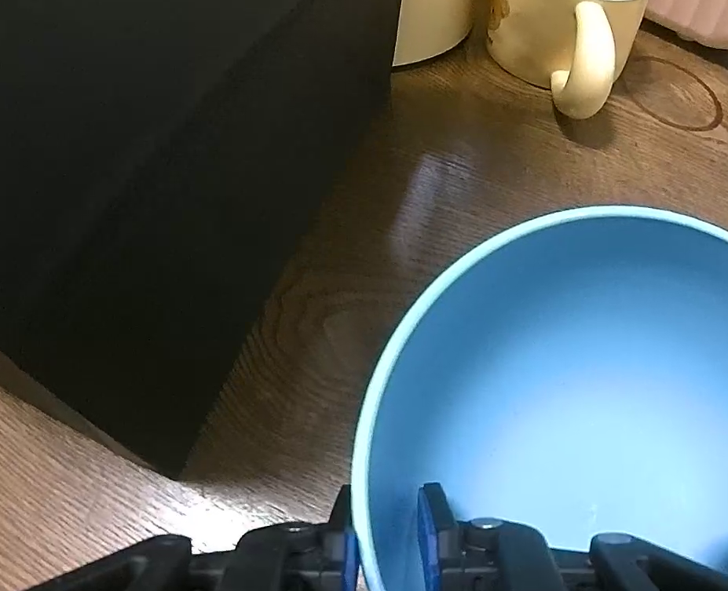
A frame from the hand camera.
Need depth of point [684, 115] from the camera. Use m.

Close to 0.34 m.

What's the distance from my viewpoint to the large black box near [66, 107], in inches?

Somewhere near 4 in.

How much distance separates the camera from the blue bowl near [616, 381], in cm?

Somewhere near 18 cm.

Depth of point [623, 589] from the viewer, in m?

I'd say 0.07 m.

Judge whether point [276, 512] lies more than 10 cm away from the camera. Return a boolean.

true

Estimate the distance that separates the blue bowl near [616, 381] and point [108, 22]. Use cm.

They're about 18 cm apart.

